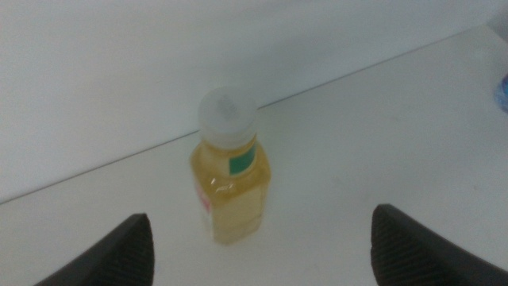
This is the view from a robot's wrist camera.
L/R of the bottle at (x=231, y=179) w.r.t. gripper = left
